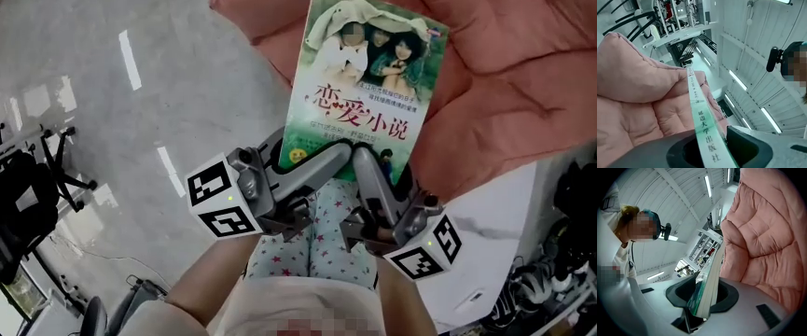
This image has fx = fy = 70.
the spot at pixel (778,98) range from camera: 5 feet.
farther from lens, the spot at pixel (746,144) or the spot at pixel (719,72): The spot at pixel (719,72).
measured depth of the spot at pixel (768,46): 4 feet.
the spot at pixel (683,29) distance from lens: 8 feet.
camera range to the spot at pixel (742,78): 8 feet.
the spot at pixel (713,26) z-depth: 8 feet.
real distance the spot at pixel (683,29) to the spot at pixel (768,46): 9 feet.
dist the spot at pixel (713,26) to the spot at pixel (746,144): 11 feet.
